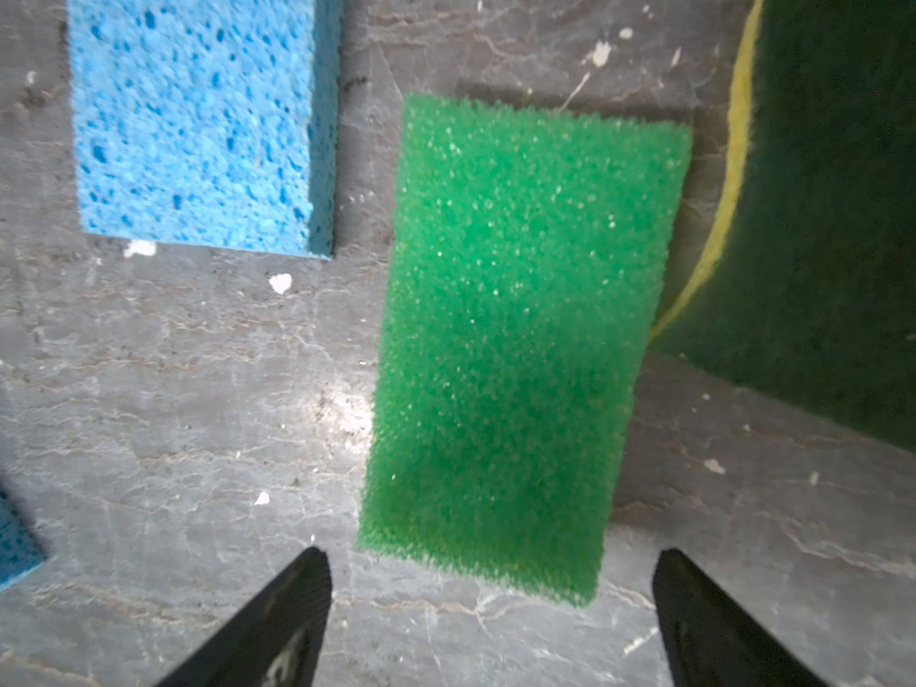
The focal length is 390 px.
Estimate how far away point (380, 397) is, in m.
0.104
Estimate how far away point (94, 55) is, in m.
0.108
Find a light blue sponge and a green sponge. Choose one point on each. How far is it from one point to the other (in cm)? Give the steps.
Light blue sponge: pixel (205, 82), depth ≈ 10.4 cm
Green sponge: pixel (538, 199), depth ≈ 9.0 cm
Gap across the image ≈ 9.5 cm
Depth gap = 10.4 − 9.0 = 1.4 cm
Total distance = √(gap across the image² + depth gap²) = √(9.5² + 1.4²) = 9.6 cm
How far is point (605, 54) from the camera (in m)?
0.101
